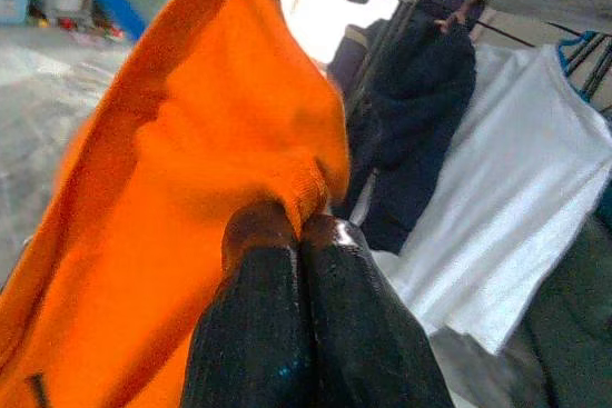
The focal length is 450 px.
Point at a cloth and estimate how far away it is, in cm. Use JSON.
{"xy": [524, 175], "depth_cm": 70.8}
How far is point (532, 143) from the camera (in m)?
0.721
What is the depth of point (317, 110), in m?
0.108
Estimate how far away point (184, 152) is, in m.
0.129
